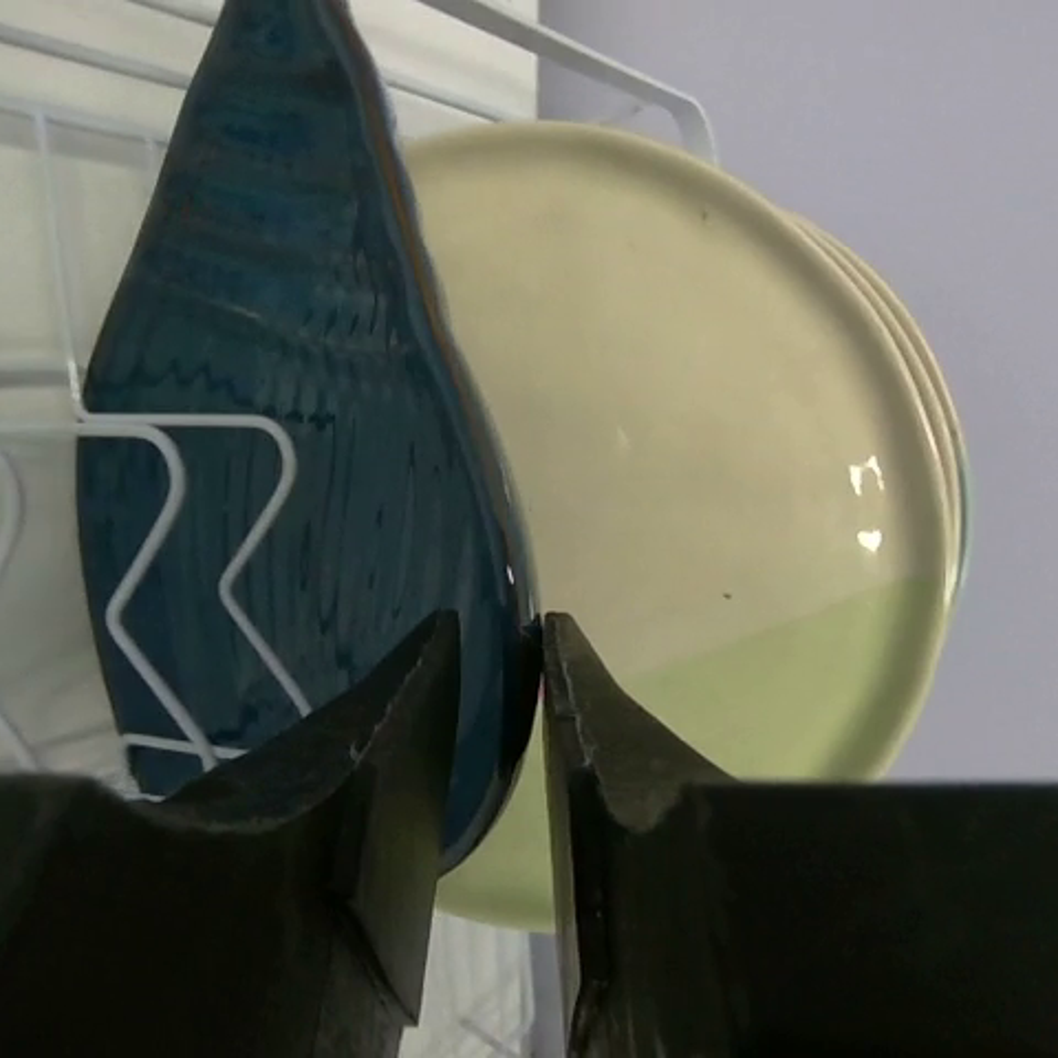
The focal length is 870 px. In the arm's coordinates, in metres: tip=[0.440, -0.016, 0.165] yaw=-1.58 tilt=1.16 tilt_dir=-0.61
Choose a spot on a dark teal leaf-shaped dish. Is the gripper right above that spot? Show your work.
Dark teal leaf-shaped dish: at (278, 298)
Going straight down, the gripper lands at: (363, 616)
Error right in the image ≈ -0.011 m
Error up in the image ≈ 0.062 m
Image right, in the arm's axes = (cos(yaw), sin(yaw)) = (cos(-1.58), sin(-1.58)) = (-0.009, -1.000)
Image up, in the arm's axes = (-sin(yaw), cos(yaw)) = (1.000, -0.009)
Move = error right × image right + error up × image up = -0.011 × (-0.009, -1.000) + 0.062 × (1.000, -0.009) = (0.062, 0.010) m
Target = tip + move = (0.440, -0.016) + (0.062, 0.010) = (0.502, -0.006) m
Distance to move = √(0.062² + 0.010²) = 0.063 m
Lined up (within 0.02 m)? 0.063 ≥ 0.02, so no
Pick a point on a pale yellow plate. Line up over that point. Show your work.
Pale yellow plate: at (710, 413)
Going straight down, the gripper lands at: (363, 616)
Error right in the image ≈ 0.090 m
Error up in the image ≈ 0.045 m
Image right, in the arm's axes = (cos(yaw), sin(yaw)) = (cos(-1.58), sin(-1.58)) = (-0.009, -1.000)
Image up, in the arm's axes = (-sin(yaw), cos(yaw)) = (1.000, -0.009)
Move = error right × image right + error up × image up = 0.090 × (-0.009, -1.000) + 0.045 × (1.000, -0.009) = (0.044, -0.090) m
Target = tip + move = (0.440, -0.016) + (0.044, -0.090) = (0.484, -0.106) m
Distance to move = √(0.044² + (-0.090)²) = 0.100 m
Already lined up (within 0.02 m)? 0.100 ≥ 0.02, so no
